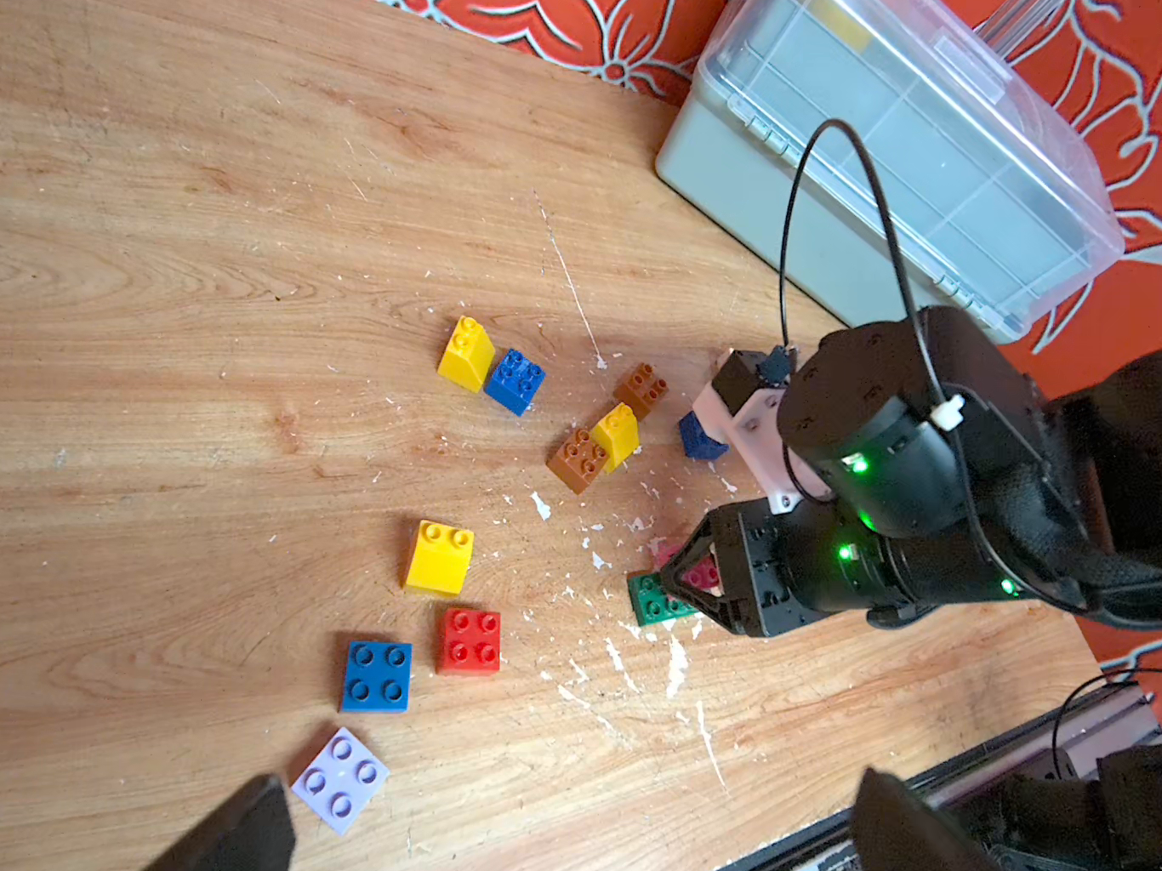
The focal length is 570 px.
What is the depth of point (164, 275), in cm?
34.5
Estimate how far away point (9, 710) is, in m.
0.244
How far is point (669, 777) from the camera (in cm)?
35.7
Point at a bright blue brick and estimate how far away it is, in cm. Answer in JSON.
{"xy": [379, 660], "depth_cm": 29.5}
